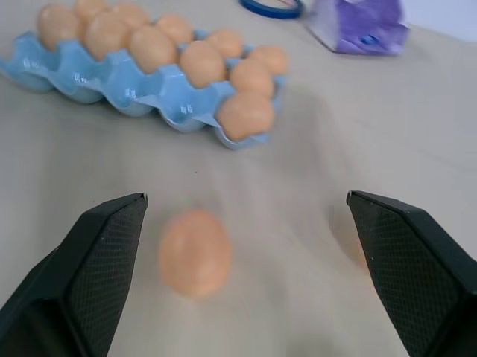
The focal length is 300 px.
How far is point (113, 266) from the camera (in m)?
0.07
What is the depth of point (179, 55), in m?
0.26
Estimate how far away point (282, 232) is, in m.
0.19
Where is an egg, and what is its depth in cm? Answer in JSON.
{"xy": [203, 65], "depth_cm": 24.8}
